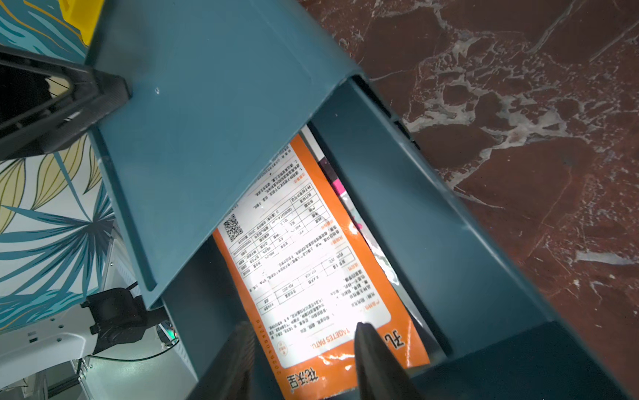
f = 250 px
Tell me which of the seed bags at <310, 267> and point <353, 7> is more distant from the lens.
Point <353, 7>
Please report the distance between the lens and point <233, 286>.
20.6 centimeters
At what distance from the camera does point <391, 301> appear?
15.4 centimeters
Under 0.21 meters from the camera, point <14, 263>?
Nope
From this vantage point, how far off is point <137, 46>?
16.2 centimeters
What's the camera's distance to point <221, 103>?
12.3 centimeters
